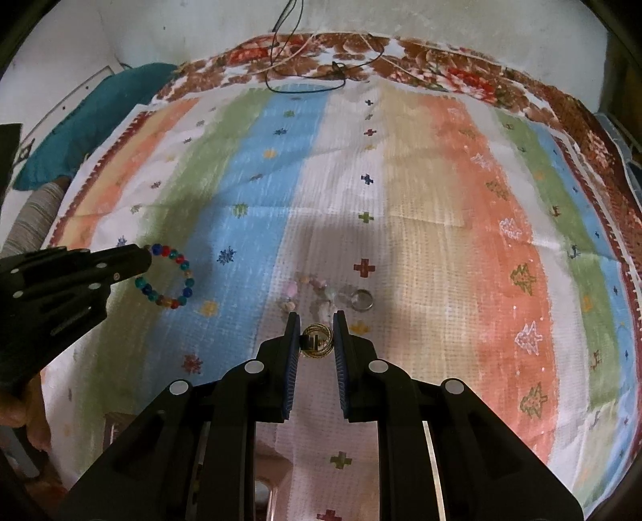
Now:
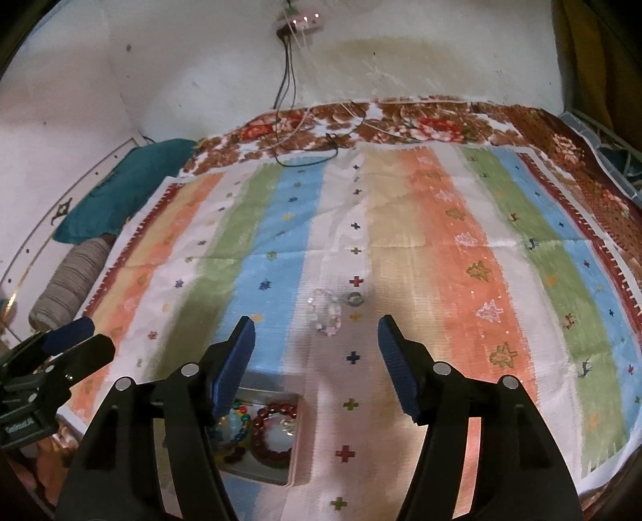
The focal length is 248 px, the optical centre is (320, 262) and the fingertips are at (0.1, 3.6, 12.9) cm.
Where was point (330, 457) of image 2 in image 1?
[309, 518]
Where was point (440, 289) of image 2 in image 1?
[479, 298]
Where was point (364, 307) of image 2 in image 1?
[374, 315]
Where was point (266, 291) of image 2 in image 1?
[226, 267]
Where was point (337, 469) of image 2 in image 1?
out of view
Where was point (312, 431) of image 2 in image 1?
[286, 493]
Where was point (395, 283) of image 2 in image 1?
[422, 280]
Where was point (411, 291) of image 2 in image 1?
[442, 297]
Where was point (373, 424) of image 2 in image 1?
[369, 491]
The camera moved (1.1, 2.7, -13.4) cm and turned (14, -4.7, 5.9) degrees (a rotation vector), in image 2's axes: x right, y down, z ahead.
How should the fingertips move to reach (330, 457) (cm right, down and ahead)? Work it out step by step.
Same point in image 1: (309, 518)
Lens distortion: too large to triangulate
Depth ≈ 19.3 cm
Right of the camera ≈ 1.0 cm
Down from the camera ≈ 20.0 cm
From the fingertips = (right, down, depth) - fingertips = (1.0, 20.0, 19.3) - (0.1, 3.6, 12.9) = (0.9, 16.4, 6.4) cm
Would the fingertips close on that exact spot? no
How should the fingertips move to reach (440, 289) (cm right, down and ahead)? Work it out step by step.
Same point in image 1: (479, 298)
Lens distortion: too large to triangulate
Depth ≈ 31.1 cm
Right of the camera ≈ 16.5 cm
Down from the camera ≈ 3.7 cm
From the fingertips = (right, down, depth) - fingertips = (16.5, 3.7, 31.1) - (0.1, 3.6, 12.9) = (16.4, 0.1, 18.2) cm
Would the fingertips close on that exact spot? no
